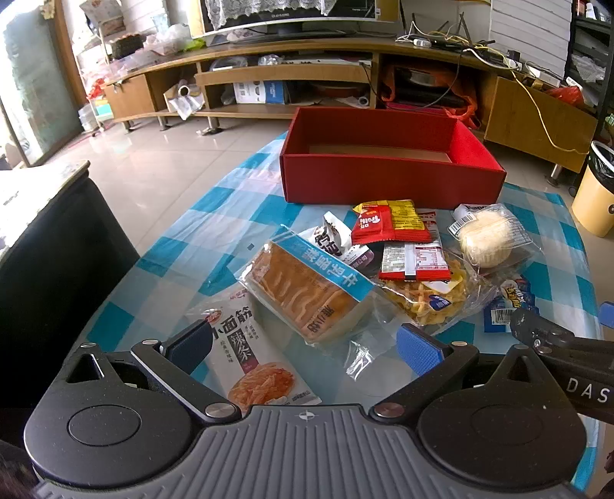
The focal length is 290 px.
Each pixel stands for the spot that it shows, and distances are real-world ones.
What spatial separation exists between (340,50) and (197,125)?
83.6 cm

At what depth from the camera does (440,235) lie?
0.309 m

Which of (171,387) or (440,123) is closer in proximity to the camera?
(171,387)

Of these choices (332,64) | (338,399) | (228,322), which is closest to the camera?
(338,399)

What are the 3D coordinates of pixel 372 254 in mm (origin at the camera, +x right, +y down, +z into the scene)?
(59, -5, 254)

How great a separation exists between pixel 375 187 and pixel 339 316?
7.11 inches

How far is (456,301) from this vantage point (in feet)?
0.695

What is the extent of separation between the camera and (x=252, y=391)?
195mm

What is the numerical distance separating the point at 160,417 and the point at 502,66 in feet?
3.528

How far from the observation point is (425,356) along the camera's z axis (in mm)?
106

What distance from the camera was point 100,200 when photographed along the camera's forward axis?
0.269m

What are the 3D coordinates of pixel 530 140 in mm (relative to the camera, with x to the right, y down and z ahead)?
(746, -397, 678)

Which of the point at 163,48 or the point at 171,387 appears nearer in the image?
the point at 171,387

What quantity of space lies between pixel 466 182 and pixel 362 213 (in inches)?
5.74

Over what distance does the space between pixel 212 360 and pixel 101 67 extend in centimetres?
196.6

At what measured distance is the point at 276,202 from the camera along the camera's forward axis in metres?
0.361

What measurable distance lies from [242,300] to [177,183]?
837 mm

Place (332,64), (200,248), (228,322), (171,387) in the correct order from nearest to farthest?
(171,387), (228,322), (200,248), (332,64)

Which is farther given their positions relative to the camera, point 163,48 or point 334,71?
point 163,48

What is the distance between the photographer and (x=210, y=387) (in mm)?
218

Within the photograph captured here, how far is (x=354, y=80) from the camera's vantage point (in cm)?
76.2

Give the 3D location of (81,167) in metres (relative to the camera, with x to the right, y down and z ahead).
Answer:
(-0.245, -0.101, 0.230)

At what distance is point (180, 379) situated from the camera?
0.073 m
